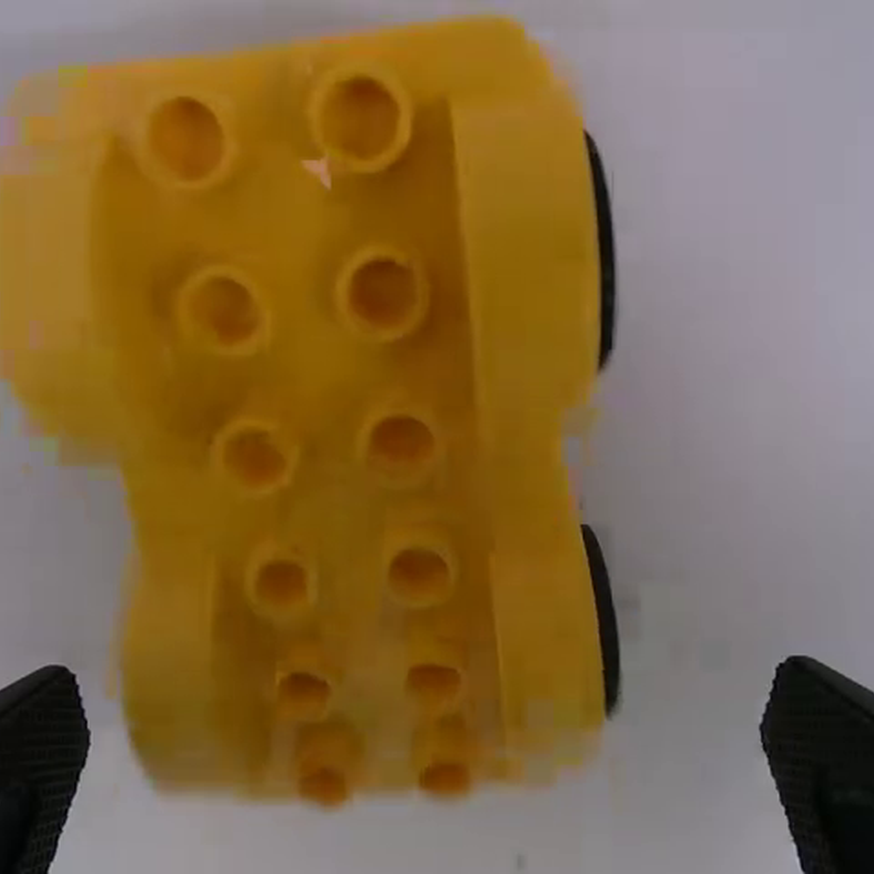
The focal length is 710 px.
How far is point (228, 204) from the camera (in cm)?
6.9
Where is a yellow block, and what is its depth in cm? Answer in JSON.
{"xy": [284, 281], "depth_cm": 7.2}
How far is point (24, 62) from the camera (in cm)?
8.4
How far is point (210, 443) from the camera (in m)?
0.08
